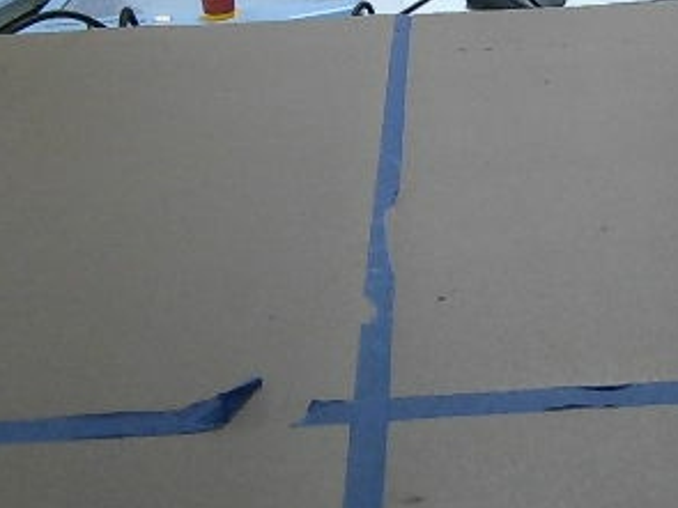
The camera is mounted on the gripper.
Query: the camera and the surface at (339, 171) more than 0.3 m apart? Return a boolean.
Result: true
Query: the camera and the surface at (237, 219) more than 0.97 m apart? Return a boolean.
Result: false
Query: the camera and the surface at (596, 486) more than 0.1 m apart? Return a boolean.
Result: true
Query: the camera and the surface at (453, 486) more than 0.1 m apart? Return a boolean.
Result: true
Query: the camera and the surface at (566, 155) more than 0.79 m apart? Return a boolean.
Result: false
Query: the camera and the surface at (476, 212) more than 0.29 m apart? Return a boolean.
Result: true
